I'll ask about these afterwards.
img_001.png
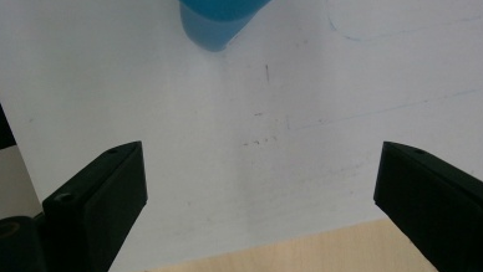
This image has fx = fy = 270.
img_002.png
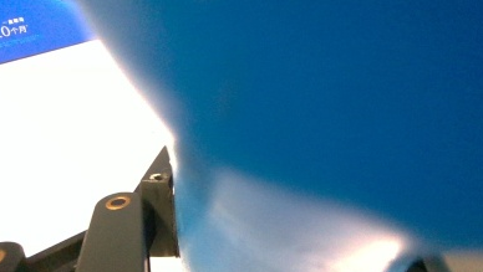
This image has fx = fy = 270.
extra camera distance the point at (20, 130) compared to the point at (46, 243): 0.066 m.
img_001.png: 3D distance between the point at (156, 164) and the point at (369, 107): 0.216 m.
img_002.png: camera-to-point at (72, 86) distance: 0.253 m.
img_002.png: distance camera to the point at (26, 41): 0.281 m.
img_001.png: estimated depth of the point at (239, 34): 0.241 m.
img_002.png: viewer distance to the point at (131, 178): 0.179 m.
